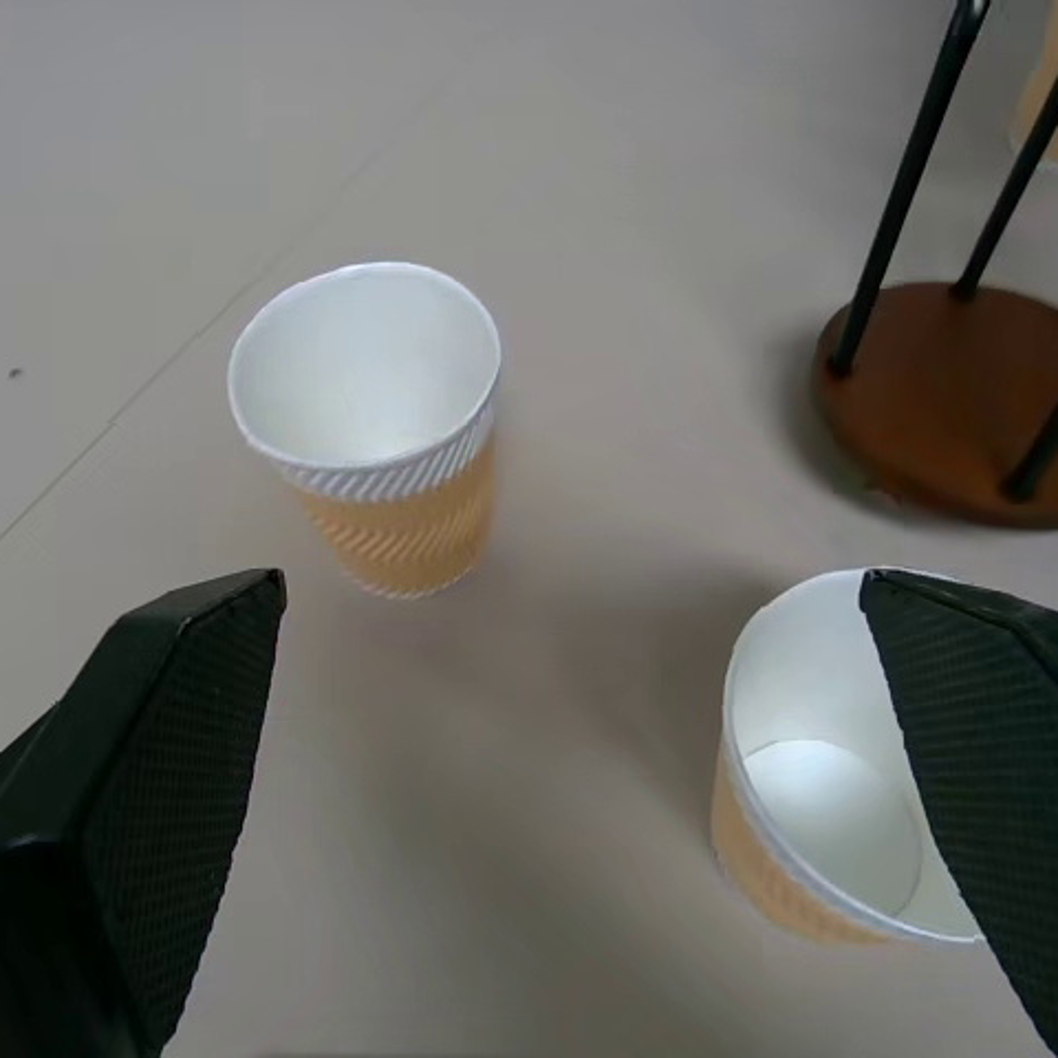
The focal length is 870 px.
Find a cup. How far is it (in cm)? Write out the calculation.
Pixel: (364, 373)
Endpoints: (299, 285), (488, 537)
Apparent size = √((488 − 299)² + (537 − 285)²) = 315 px
Physical size ≈ 9.5 cm
Depth = focal length × physical size ÷ apparent size = 870 × 9.5 ÷ 315 = 26.2 cm
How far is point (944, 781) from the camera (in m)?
0.087
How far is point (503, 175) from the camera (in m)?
0.392
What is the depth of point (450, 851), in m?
0.242
